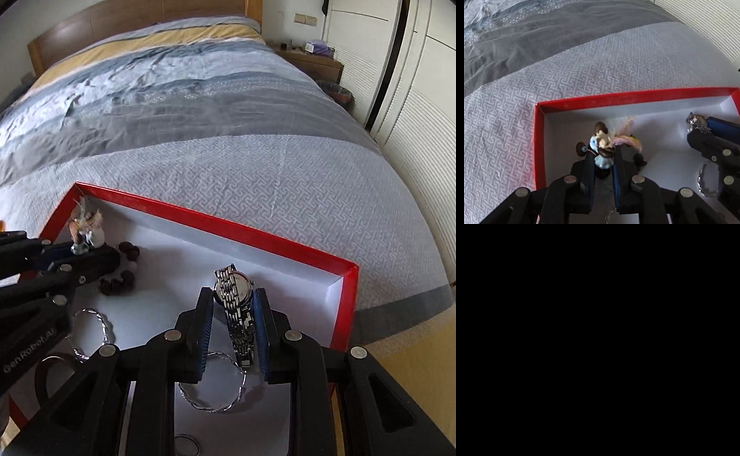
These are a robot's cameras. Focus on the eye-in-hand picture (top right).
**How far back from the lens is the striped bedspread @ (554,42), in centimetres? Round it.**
roughly 18 cm

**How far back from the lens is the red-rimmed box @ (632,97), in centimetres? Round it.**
roughly 11 cm

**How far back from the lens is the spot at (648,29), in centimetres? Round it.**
roughly 21 cm

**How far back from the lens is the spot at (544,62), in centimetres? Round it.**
roughly 16 cm

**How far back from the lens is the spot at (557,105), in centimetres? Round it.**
roughly 10 cm

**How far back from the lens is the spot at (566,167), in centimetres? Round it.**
roughly 11 cm

